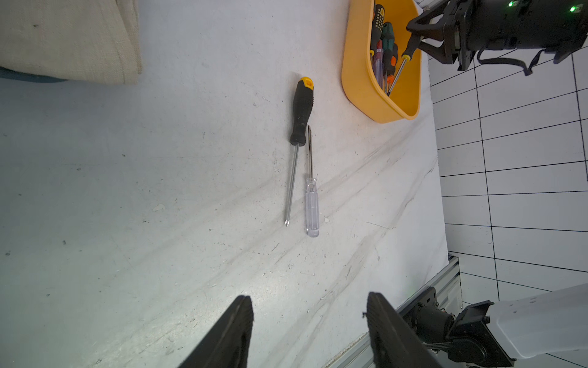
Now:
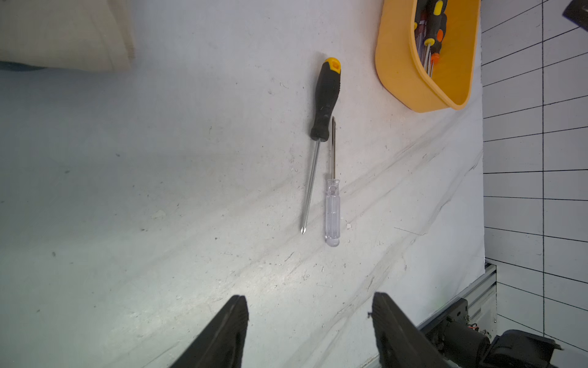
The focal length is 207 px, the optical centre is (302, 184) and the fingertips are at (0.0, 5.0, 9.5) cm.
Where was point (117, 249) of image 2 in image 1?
[122, 239]
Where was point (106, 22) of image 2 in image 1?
[124, 45]
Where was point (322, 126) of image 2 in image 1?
[299, 133]
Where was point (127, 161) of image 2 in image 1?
[131, 160]
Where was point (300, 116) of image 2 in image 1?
[280, 125]
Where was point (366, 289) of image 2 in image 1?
[344, 277]
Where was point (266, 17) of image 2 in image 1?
[249, 43]
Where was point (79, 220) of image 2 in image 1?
[87, 212]
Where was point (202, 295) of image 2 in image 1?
[198, 282]
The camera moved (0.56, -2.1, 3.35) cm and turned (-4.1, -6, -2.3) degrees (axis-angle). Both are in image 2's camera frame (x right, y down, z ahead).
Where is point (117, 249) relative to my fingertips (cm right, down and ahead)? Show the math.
In image 1: (122, 239)
Lens distortion: small
Corrected for the turn = (122, 239) rotated by (4.1, 6, 2.3) degrees = (158, 214)
Parallax in x = 158 − 117 = 41 px
Pixels from centre = 158 − 302 = -144 px
Depth = (focal length × move right − pixels from centre × move ahead) ÷ parallax = (207 × 0.56 − (-144) × 3.35) ÷ 41 = (115.92 − (-482.4)) ÷ 41 = 598.32 ÷ 41 = 14.6 cm
Right of the camera ≈ -13.1 cm
Down from the camera ≈ 4.3 cm
From the fingertips = (right, down, depth) − fingertips = (-13.1, 4.3, 14.6) − (0.0, 5.0, 9.5) = (-13.1, -0.7, 5.1) cm
Would closing now pinch that exact spot? no
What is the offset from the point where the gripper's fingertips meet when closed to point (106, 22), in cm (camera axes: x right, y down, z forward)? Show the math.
In image 1: (124, 45)
Lens distortion: small
Corrected for the turn = (124, 45) rotated by (4.1, 6, 2.3) degrees = (157, 28)
Parallax in x = 157 − 106 = 51 px
Pixels from centre = 157 − 302 = -145 px
Depth = (focal length × move right − pixels from centre × move ahead) ÷ parallax = (207 × 0.56 − (-145) × 3.35) ÷ 51 = (115.92 − (-485.75)) ÷ 51 = 601.67 ÷ 51 = 11.8 cm
Right of the camera ≈ -11.3 cm
Down from the camera ≈ -8.7 cm
From the fingertips = (right, down, depth) − fingertips = (-11.3, -8.7, 11.8) − (0.0, 5.0, 9.5) = (-11.3, -13.7, 2.3) cm
Would closing now pinch that exact spot? no
